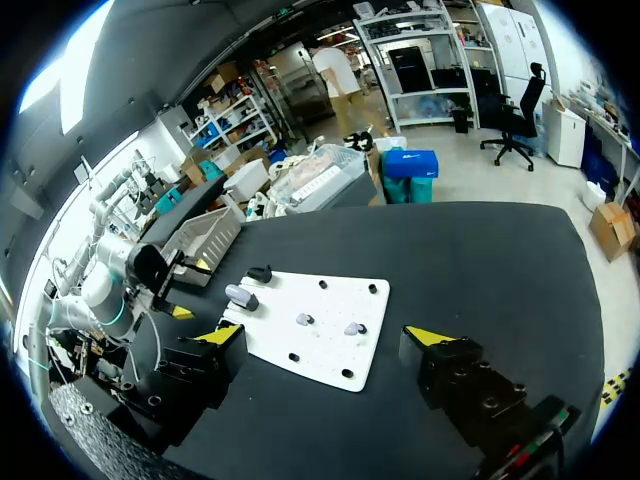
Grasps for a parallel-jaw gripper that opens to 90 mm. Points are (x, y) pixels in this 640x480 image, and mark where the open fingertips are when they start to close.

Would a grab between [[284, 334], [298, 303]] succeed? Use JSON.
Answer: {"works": false, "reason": "misses"}

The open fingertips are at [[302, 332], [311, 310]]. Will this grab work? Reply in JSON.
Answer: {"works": true}

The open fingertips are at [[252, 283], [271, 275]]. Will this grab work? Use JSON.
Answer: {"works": false, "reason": "finger_hits_object"}

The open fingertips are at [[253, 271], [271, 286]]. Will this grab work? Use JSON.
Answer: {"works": true}

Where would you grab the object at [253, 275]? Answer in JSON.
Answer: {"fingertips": [[248, 280], [276, 277]]}

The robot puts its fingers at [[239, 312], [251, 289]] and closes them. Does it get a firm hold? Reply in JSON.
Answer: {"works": true}

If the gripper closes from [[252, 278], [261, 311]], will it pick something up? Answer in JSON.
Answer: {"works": false, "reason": "slips"}

